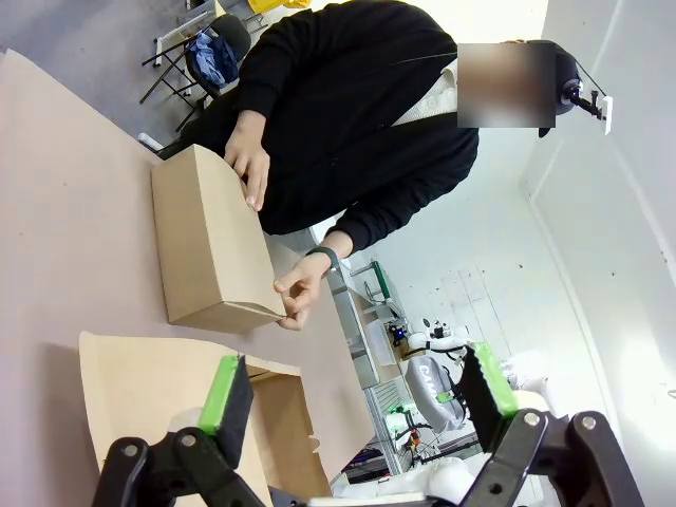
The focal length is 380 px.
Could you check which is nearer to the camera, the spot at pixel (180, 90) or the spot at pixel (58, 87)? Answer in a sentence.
Depth-wise, of the spot at pixel (180, 90) and the spot at pixel (58, 87), the nearer is the spot at pixel (58, 87).
